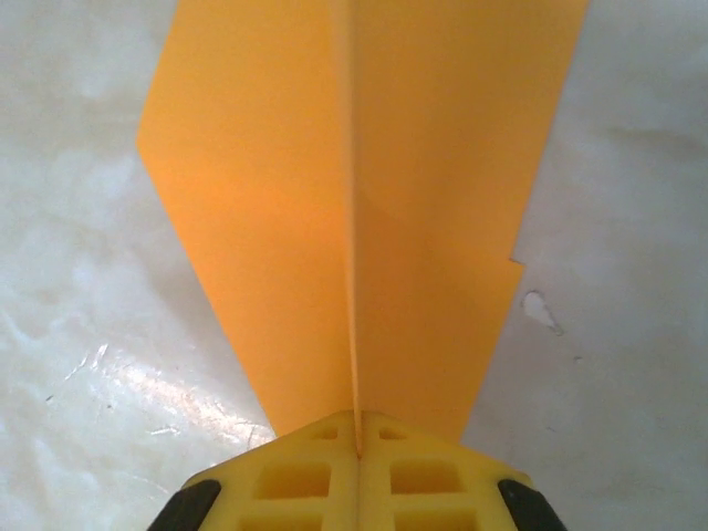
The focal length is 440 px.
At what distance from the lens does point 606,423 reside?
9.8cm

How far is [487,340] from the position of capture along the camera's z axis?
0.327ft

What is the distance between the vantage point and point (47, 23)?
4.43 inches

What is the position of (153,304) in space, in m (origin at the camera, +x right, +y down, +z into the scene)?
(-0.051, 0.009, 0.109)

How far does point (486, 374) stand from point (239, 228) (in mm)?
68

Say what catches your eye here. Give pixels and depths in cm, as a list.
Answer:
- paper plane [354,221]: 10.2 cm

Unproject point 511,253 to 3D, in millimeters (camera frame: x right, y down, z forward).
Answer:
(36, -4, 100)

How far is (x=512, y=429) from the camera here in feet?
0.329

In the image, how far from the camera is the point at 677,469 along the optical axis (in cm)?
9.7

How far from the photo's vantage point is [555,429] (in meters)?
0.099

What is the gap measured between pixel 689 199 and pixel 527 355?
5.1 centimetres

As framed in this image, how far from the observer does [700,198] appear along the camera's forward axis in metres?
0.097

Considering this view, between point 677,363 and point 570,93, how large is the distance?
0.066 m

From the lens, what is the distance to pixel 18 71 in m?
0.113
